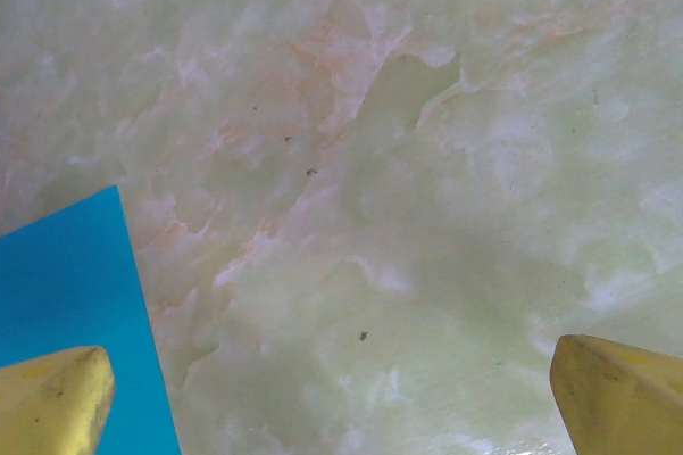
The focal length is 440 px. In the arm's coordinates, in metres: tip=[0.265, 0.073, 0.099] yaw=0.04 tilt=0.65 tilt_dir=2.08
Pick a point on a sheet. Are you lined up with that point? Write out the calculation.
Sheet: at (47, 292)
Spot straight below the gripper: (403, 308)
Error right in the picture ≈ -0.188 m
Error up in the picture ≈ 0.006 m
Picture right, in the arm's axes = (cos(yaw), sin(yaw)) = (cos(0.04), sin(0.04)) = (0.999, 0.040)
Picture up, in the arm's axes = (-sin(yaw), cos(yaw)) = (-0.040, 0.999)
Move = error right × picture right + error up × picture up = -0.188 × (0.999, 0.040) + 0.006 × (-0.040, 0.999) = (-0.188, -0.002) m
New position = tip + move = (0.265, 0.073) + (-0.188, -0.002) = (0.077, 0.071) m
Distance to move = √((-0.188)² + (-0.002)²) = 0.188 m
Lined up (within 0.02 m)? 0.188 ≥ 0.02, so no
